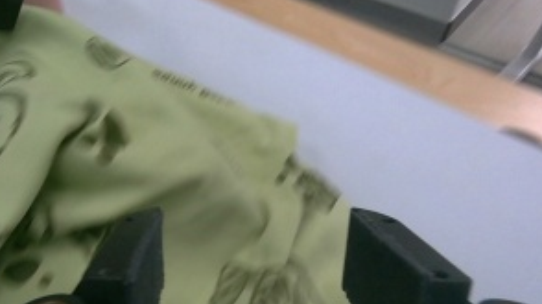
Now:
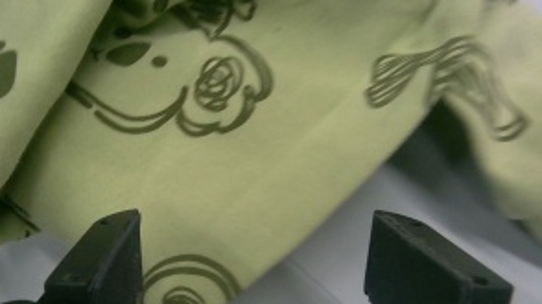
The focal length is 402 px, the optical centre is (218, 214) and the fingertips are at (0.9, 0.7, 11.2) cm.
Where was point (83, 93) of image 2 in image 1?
out of view
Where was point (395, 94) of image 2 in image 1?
out of view
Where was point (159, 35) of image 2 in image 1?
[50, 250]
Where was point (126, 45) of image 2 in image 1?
[20, 261]
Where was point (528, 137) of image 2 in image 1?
out of view
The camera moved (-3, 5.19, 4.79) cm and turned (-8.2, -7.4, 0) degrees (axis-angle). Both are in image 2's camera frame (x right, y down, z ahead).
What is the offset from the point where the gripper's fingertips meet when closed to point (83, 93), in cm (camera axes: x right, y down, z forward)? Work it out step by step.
Match in image 1: out of view, so can't triangulate
Estimated depth: about 14.1 cm
Right of the camera = (x - centre x) * depth / focal length = (83 - 218) * 14.1 / 402 = -4.7 cm
Down from the camera = (y - centre y) * depth / focal length = (93 - 214) * 14.1 / 402 = -4.2 cm
From the fingertips = (right, down, depth) - fingertips = (-4.7, -4.2, 14.1) - (0.9, 0.7, 11.2) = (-5.6, -4.9, 2.9) cm
Between the fingers? no
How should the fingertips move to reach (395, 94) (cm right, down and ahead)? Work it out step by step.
Match in image 1: out of view, so can't triangulate
Estimated depth: about 12.6 cm
Right of the camera = (x - centre x) * depth / focal length = (395 - 218) * 12.6 / 402 = 5.5 cm
Down from the camera = (y - centre y) * depth / focal length = (94 - 214) * 12.6 / 402 = -3.8 cm
From the fingertips = (right, down, depth) - fingertips = (5.5, -3.8, 12.6) - (0.9, 0.7, 11.2) = (4.6, -4.5, 1.4) cm
Between the fingers? no
